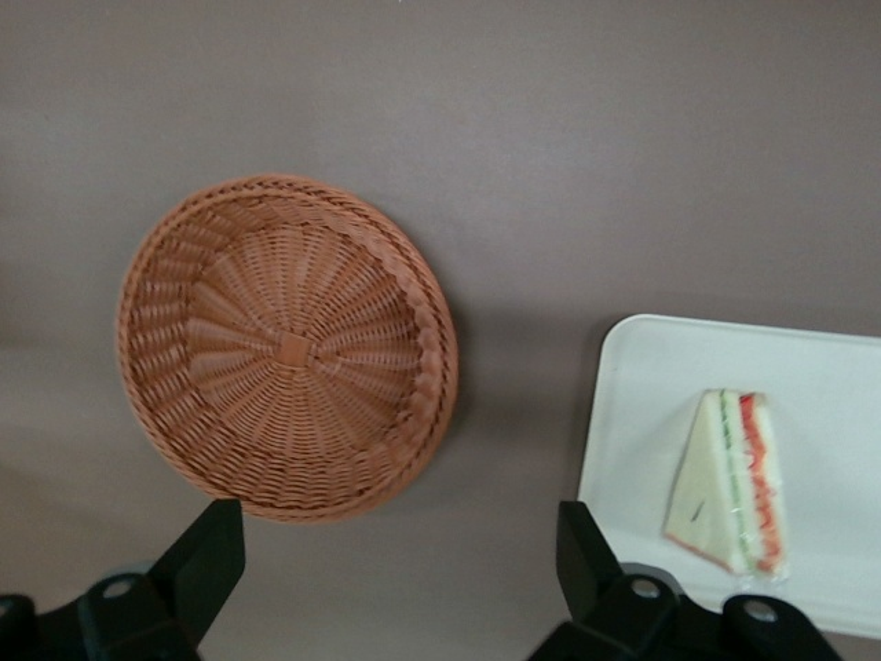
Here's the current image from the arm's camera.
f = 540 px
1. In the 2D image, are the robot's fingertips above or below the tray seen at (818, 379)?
below
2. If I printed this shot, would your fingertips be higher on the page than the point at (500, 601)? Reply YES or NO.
YES
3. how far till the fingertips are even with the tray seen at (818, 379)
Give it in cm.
~27.4 centimetres
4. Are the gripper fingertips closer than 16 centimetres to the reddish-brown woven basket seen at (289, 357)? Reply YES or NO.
NO
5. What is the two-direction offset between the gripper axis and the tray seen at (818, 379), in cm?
right: 32.4 centimetres, then down: 2.8 centimetres
